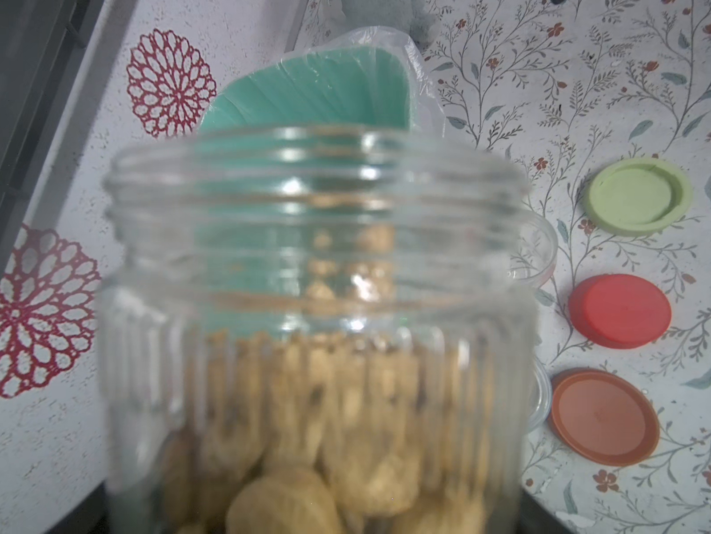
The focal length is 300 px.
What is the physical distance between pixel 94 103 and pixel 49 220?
0.504 feet

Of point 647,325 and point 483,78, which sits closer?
point 647,325

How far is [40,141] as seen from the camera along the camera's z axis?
249mm

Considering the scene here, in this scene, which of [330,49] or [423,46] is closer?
[330,49]

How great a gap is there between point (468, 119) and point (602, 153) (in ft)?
0.52

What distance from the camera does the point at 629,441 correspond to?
32.1 cm

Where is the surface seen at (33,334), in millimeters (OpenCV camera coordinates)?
(-402, 80, 321)

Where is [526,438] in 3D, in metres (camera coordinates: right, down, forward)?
(0.186, 0.178, 0.362)

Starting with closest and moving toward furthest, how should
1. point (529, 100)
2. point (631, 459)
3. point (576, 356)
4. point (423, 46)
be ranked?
point (631, 459) < point (576, 356) < point (529, 100) < point (423, 46)

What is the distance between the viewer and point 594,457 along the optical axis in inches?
13.04

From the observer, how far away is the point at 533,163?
0.41 metres

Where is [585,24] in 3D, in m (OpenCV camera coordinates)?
(0.289, -0.290, 0.423)

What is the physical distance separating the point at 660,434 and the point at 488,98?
1.313ft

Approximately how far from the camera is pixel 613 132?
1.284 feet

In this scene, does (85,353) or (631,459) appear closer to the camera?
(631,459)

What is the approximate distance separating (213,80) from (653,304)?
650 millimetres

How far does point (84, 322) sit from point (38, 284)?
74mm

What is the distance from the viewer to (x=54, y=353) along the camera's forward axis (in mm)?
344

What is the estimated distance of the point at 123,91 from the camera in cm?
37.2

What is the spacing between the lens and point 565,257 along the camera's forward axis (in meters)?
0.38

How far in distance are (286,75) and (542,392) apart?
0.41 meters

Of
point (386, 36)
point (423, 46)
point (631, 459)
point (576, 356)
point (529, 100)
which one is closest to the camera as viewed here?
point (386, 36)

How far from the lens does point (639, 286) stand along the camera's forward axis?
0.34 m
